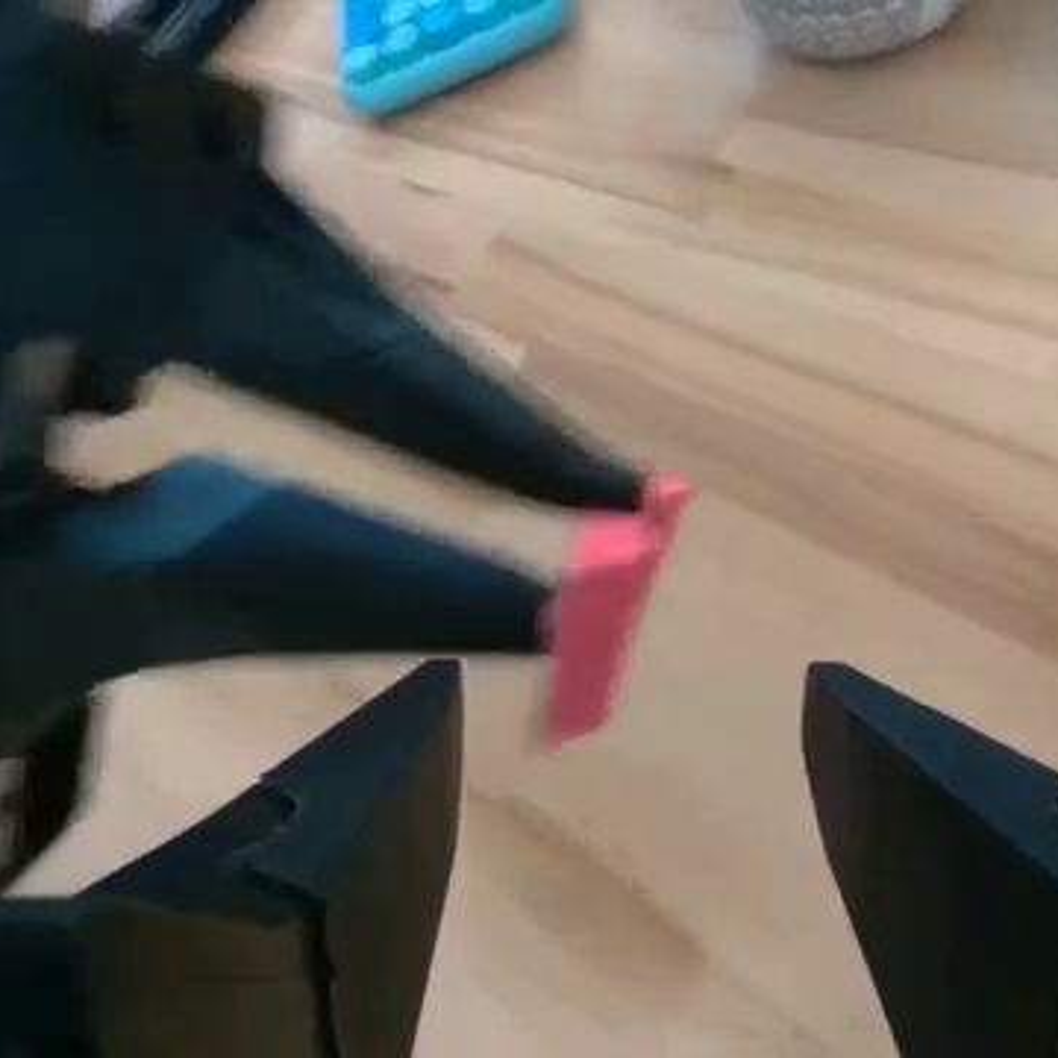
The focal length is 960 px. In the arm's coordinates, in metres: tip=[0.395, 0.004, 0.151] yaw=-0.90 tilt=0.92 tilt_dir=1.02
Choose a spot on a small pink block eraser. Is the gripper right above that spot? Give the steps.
Small pink block eraser: pixel (615, 556)
Going straight down, the gripper lands at: (862, 883)
Offset right in the image ≈ 0.001 m
Offset up in the image ≈ 0.014 m
Image right, in the arm's axes = (cos(yaw), sin(yaw)) = (cos(-0.90), sin(-0.90)) = (0.622, -0.783)
Image up, in the arm's axes = (-sin(yaw), cos(yaw)) = (0.783, 0.622)
Move = offset right × image right + offset up × image up = 0.001 × (0.622, -0.783) + 0.014 × (0.783, 0.622) = (0.012, 0.008) m
Goal = tip + move = (0.395, 0.004) + (0.012, 0.008) = (0.407, 0.012) m
Distance to move = √(0.012² + 0.008²) = 0.014 m
Lined up (within 0.02 m)? 0.014 < 0.02, so yes
